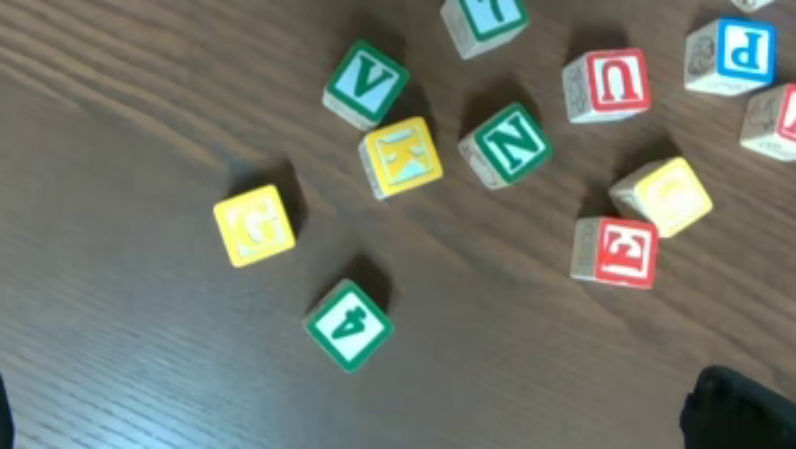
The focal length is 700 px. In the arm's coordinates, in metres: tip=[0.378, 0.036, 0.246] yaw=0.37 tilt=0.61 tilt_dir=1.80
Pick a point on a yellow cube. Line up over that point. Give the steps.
Yellow cube: pixel (253, 221)
Where the gripper would land: (288, 305)
Gap right in the image ≈ -0.017 m
Gap up in the image ≈ 0.039 m
Image right, in the arm's axes = (cos(yaw), sin(yaw)) = (cos(0.37), sin(0.37)) = (0.932, 0.362)
Image up, in the arm's axes = (-sin(yaw), cos(yaw)) = (-0.362, 0.932)
Move = gap right × image right + gap up × image up = -0.017 × (0.932, 0.362) + 0.039 × (-0.362, 0.932) = (-0.030, 0.030) m
Goal = tip + move = (0.378, 0.036) + (-0.030, 0.030) = (0.348, 0.066) m
Length of the move = √((-0.030)² + 0.030²) = 0.042 m
Lined up to begin with (within 0.02 m)? 0.042 ≥ 0.02, so no
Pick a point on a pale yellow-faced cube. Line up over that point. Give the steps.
Pale yellow-faced cube: pixel (661, 193)
Where the gripper would land: (288, 305)
Gap right in the image ≈ 0.177 m
Gap up in the image ≈ 0.055 m
Image right, in the arm's axes = (cos(yaw), sin(yaw)) = (cos(0.37), sin(0.37)) = (0.932, 0.362)
Image up, in the arm's axes = (-sin(yaw), cos(yaw)) = (-0.362, 0.932)
Move = gap right × image right + gap up × image up = 0.177 × (0.932, 0.362) + 0.055 × (-0.362, 0.932) = (0.145, 0.115) m
Goal = tip + move = (0.378, 0.036) + (0.145, 0.115) = (0.523, 0.151) m
Length of the move = √(0.145² + 0.115²) = 0.185 m
Lined up to begin with (within 0.02 m)? 0.185 ≥ 0.02, so no
